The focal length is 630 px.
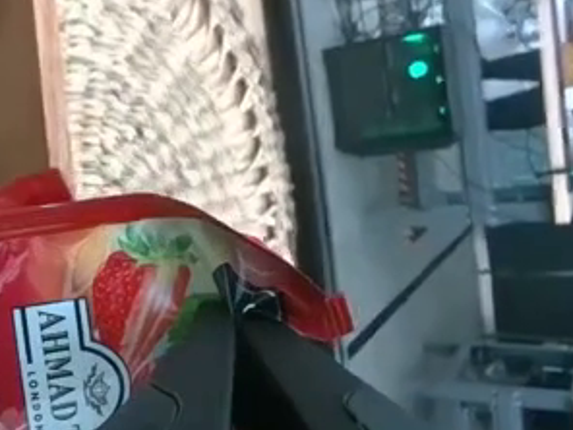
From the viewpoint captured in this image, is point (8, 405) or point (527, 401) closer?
point (8, 405)

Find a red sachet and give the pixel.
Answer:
[103, 310]

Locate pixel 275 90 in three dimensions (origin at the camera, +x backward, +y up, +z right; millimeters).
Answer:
(-392, 77, -8)

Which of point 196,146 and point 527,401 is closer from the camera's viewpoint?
point 196,146

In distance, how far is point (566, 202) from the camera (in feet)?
8.291

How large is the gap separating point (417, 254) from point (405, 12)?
124.0 cm

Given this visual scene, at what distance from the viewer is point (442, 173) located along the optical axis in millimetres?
2897

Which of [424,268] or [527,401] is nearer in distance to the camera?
[527,401]

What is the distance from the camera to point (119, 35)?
0.255m

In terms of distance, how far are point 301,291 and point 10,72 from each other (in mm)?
96

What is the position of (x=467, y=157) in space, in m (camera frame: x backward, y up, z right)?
(-2.598, 0.222, 0.683)

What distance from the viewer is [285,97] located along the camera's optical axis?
393 millimetres

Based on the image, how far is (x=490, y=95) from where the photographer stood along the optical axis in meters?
2.685

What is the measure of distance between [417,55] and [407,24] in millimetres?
248

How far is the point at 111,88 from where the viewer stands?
24.7 centimetres

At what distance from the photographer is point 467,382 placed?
3184 mm

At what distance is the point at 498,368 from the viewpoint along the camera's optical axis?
3306 mm

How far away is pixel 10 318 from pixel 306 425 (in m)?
0.066
